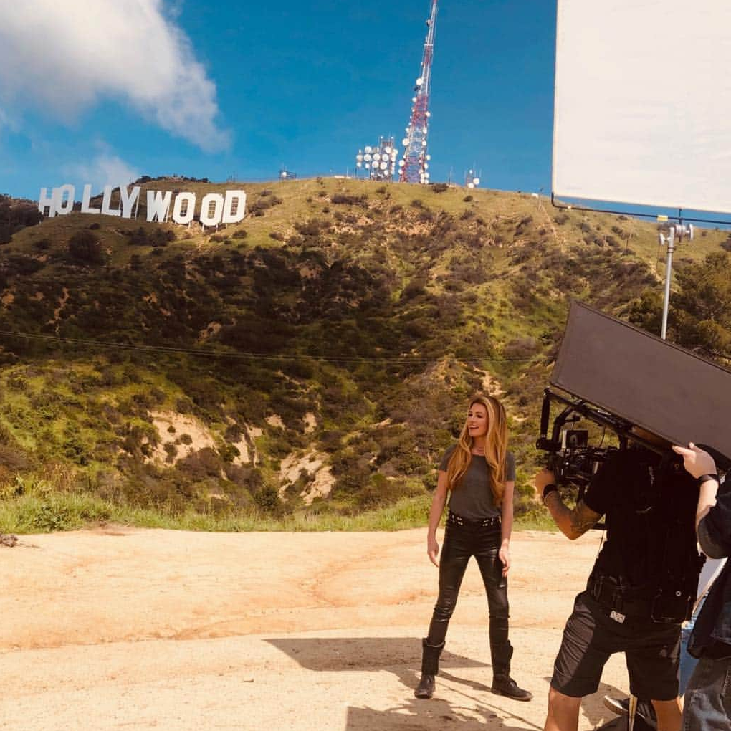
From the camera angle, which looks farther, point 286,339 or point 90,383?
point 286,339

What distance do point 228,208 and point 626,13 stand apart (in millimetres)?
68257

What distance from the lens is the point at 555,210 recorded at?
76.2 metres

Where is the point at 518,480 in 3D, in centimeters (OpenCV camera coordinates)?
(620, 466, 3130)

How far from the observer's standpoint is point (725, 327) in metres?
35.1

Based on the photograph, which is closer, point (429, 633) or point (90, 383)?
point (429, 633)

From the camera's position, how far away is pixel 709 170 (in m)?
4.87

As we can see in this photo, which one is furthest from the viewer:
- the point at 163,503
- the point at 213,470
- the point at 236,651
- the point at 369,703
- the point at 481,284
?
the point at 481,284

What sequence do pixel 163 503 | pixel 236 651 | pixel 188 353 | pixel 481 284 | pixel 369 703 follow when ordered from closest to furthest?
pixel 369 703 → pixel 236 651 → pixel 163 503 → pixel 188 353 → pixel 481 284

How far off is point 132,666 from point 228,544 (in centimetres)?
747

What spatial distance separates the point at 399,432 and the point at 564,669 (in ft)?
130

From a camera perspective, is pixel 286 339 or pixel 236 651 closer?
pixel 236 651

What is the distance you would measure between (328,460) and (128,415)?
1058 centimetres

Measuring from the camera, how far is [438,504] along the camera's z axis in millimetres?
5369

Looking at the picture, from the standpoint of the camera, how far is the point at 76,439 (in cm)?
3453

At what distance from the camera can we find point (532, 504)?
92.6 feet

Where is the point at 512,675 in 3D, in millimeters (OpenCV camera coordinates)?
(1150, 2431, 6079)

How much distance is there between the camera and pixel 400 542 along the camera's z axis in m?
15.3

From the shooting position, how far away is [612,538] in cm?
323

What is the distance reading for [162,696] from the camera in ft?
17.7

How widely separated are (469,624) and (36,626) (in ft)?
15.5

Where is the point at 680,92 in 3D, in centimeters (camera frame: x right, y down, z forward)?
(204, -176, 498)

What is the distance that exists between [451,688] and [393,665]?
86 cm
